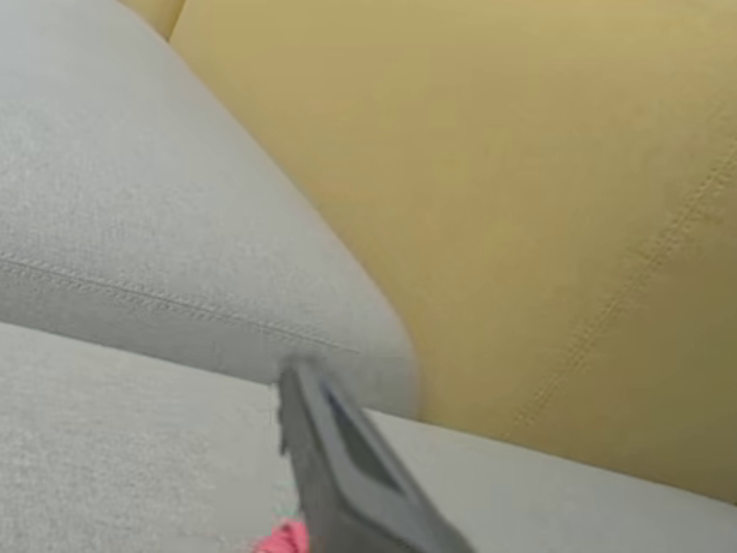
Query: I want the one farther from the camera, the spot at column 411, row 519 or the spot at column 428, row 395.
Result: The spot at column 428, row 395 is the more distant one.
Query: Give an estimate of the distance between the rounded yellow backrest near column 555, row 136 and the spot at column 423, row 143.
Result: Looks like 155 millimetres.
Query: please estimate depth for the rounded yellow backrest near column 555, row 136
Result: Looks like 744 millimetres.
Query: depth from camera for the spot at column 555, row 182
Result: 728 millimetres, roughly.
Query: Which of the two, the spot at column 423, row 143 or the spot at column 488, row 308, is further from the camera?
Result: The more distant is the spot at column 423, row 143.
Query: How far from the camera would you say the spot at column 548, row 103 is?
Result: Roughly 761 millimetres from the viewpoint.
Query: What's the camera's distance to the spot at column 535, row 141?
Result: I'd say 759 millimetres.
